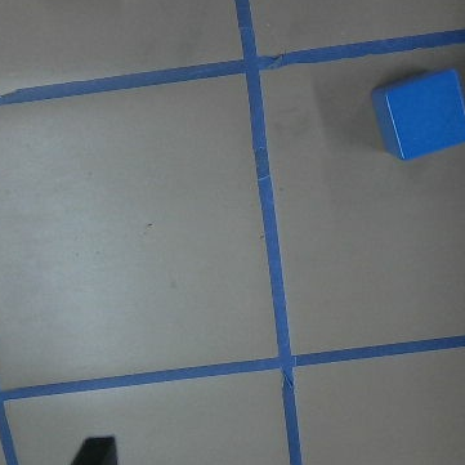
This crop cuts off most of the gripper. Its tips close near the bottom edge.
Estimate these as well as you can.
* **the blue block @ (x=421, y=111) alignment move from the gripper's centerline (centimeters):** 10.1 right and 11.5 up
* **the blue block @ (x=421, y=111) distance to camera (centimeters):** 39.8
